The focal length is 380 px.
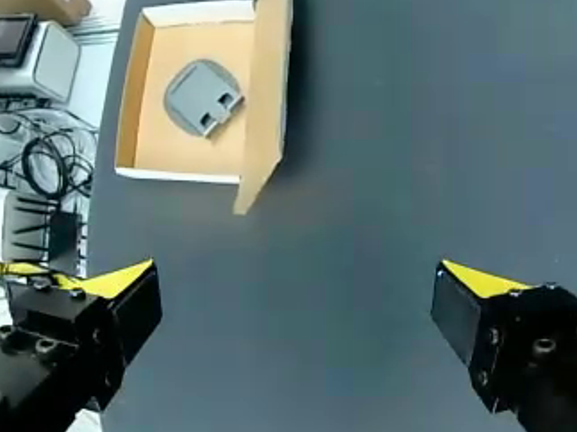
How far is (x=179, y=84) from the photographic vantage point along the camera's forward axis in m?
0.401

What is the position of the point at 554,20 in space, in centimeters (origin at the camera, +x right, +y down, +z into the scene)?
(38.2, -25.6, 38.0)

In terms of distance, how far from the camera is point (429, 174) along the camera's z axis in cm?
38.9

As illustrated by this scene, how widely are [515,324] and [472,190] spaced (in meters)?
0.357

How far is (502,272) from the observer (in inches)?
14.98

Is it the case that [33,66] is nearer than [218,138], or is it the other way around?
[218,138]

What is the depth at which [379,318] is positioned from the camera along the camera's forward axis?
389 mm

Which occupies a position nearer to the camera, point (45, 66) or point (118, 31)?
point (118, 31)

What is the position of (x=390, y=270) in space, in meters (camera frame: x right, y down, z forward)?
(0.107, 0.060, 0.389)

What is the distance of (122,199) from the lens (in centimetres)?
41.0

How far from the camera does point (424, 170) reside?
39.0 centimetres

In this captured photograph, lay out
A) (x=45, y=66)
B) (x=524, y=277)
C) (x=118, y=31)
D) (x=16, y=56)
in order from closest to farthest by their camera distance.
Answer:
(x=524, y=277) < (x=118, y=31) < (x=16, y=56) < (x=45, y=66)

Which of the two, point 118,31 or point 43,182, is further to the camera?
point 43,182

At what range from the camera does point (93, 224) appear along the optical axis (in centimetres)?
41.2

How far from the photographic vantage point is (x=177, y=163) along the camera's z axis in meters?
0.406

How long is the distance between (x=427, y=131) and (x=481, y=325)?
0.348 meters

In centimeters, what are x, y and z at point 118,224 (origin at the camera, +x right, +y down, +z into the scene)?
(-19.7, 1.6, 41.0)

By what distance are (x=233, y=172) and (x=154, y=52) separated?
0.607ft

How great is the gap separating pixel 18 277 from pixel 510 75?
1508mm

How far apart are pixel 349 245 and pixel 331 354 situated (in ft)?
0.402

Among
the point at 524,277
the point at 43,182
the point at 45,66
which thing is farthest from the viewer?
the point at 43,182

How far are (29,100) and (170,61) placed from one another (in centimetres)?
101.2

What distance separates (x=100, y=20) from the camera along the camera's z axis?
118.3cm
